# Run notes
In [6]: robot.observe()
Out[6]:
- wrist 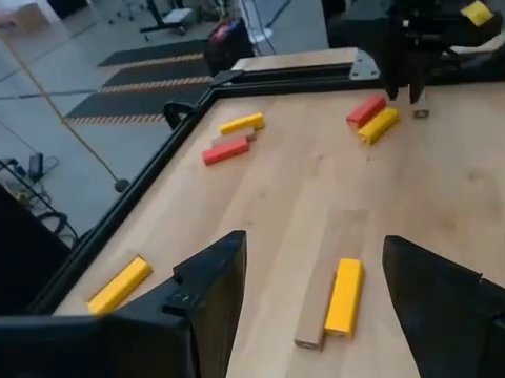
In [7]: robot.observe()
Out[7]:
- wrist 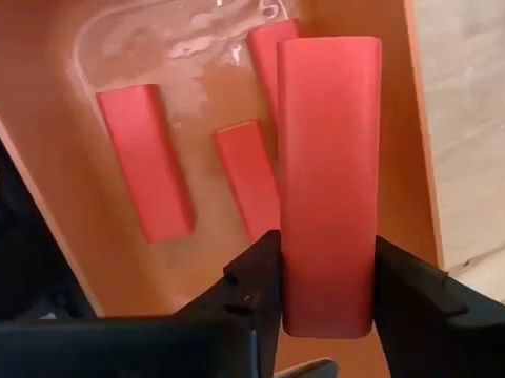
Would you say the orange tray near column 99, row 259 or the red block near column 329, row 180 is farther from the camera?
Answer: orange tray
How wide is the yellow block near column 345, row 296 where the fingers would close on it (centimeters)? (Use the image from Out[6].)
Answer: 2.6
